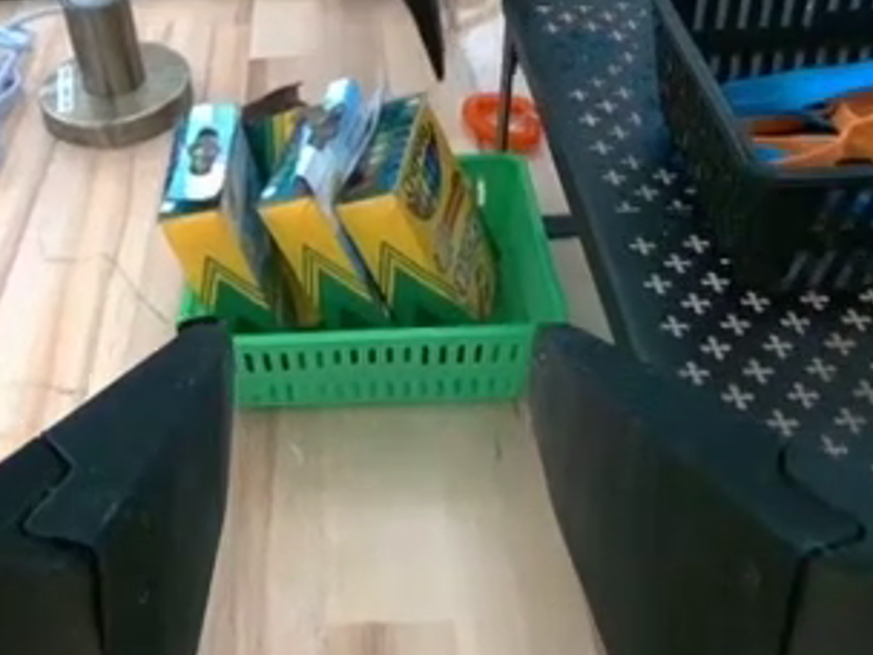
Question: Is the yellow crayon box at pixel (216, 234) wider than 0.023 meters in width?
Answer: yes

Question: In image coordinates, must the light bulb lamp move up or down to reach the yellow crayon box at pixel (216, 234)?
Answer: down

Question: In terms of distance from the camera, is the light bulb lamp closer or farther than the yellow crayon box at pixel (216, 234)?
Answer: farther

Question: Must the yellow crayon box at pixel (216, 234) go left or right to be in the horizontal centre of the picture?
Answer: right

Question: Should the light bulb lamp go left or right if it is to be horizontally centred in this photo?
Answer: right

